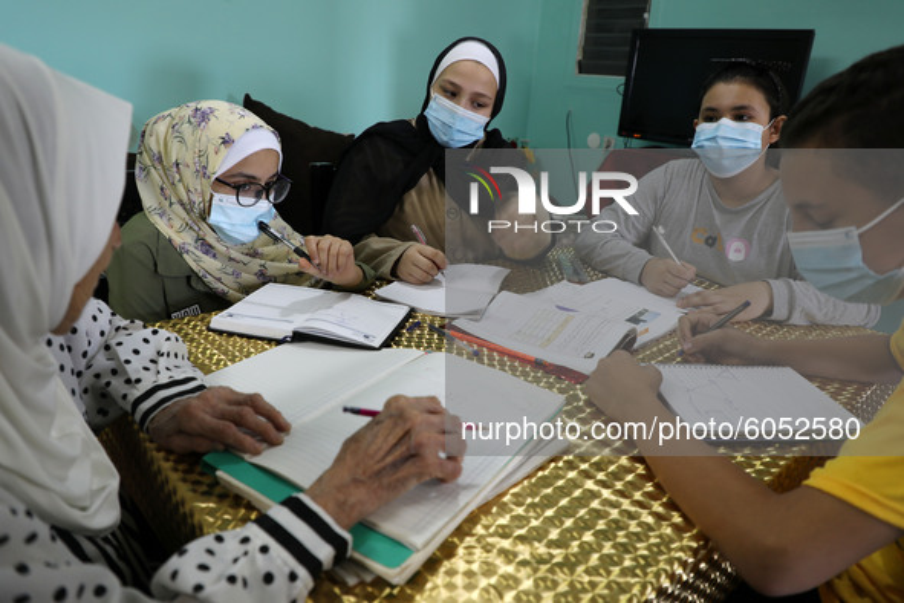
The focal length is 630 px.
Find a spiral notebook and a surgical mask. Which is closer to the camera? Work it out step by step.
Spiral notebook: pixel (751, 403), depth ≈ 80.0 cm
Surgical mask: pixel (728, 146), depth ≈ 103.9 cm
Depths: 80.0 < 103.9
Answer: spiral notebook
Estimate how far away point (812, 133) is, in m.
0.70
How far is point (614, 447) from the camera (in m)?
0.81
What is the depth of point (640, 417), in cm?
78.6
